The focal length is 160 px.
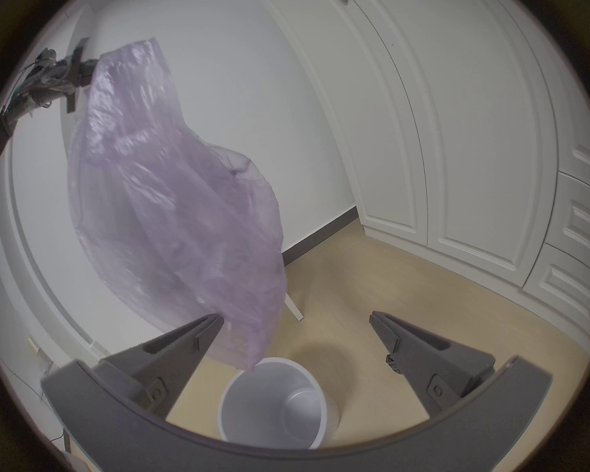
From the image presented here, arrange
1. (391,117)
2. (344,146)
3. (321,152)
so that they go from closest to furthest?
(391,117), (344,146), (321,152)

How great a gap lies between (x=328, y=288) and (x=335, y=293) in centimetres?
4.7

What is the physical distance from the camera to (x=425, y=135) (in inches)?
12.76

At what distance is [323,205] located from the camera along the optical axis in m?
0.99

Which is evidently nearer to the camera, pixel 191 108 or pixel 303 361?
pixel 303 361

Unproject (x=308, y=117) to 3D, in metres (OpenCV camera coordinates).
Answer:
(0.082, -0.691, 0.784)

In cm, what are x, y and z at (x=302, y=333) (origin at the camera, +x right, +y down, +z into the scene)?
(3.2, 37.3, 56.1)

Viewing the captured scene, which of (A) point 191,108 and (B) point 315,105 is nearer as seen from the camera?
(A) point 191,108

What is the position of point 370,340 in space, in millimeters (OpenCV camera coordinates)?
(249, 335, 433)

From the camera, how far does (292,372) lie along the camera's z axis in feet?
0.94

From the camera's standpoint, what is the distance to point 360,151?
589mm

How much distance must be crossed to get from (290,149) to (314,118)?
25.5 cm

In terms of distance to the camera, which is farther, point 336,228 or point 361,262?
point 336,228

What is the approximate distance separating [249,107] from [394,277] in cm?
105.6

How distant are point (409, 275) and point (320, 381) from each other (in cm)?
52.1

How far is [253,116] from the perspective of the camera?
2.220 feet

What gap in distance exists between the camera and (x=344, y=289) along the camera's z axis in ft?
2.17

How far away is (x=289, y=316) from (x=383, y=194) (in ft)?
2.19

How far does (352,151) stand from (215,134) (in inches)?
25.44

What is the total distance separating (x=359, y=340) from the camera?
45.0cm

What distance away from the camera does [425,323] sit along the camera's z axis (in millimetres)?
383

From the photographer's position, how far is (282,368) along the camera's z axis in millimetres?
287

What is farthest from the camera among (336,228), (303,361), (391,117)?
(336,228)
